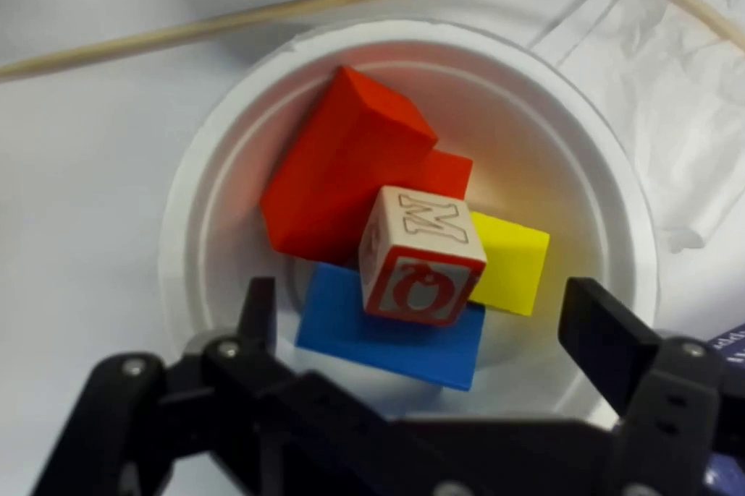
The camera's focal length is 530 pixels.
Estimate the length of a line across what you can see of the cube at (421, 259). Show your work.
Real size ~ 4.2 cm
Edges: (409, 321), (435, 194)
Apparent size = sqrt((435 - 409)**2 + (321 - 194)**2) = 130 px
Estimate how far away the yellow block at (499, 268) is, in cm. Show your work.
Real size ~ 3.2 cm
Edges: (490, 307), (512, 222)
Apparent size = sqrt((512 - 490)**2 + (307 - 222)**2) = 88 px
Depth = focal length * real size / apparent size = 530 * 3.2 / 88 = 19.3 cm
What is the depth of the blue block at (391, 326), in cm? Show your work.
Real size ~ 6.3 cm
Edges: (304, 303), (478, 350)
Apparent size = sqrt((478 - 304)**2 + (350 - 303)**2) = 180 px
Depth = focal length * real size / apparent size = 530 * 6.3 / 180 = 18.6 cm
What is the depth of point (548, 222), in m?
0.20
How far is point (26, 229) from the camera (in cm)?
21.1
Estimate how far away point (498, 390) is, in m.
0.19
